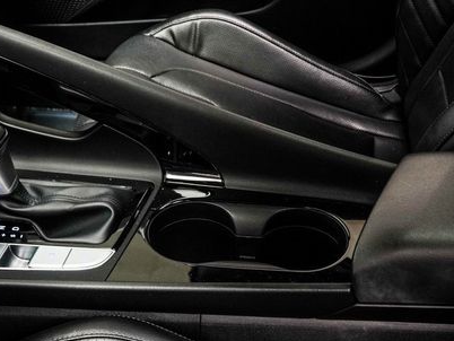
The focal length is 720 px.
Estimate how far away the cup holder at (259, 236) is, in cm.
68.0
